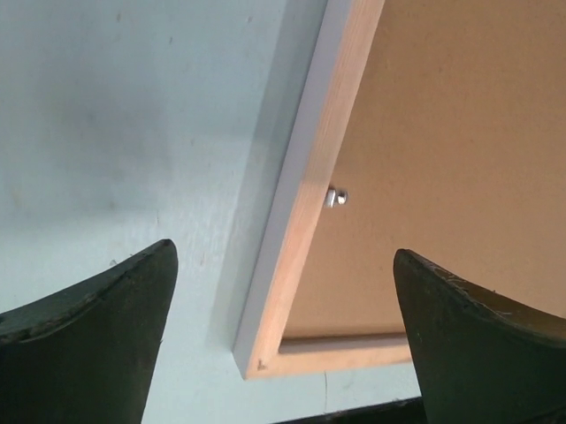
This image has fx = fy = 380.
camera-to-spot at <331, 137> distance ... 18 cm
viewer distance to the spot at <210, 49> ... 15 cm
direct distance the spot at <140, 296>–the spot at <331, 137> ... 11 cm
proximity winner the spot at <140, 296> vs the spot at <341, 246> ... the spot at <140, 296>
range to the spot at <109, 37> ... 14 cm
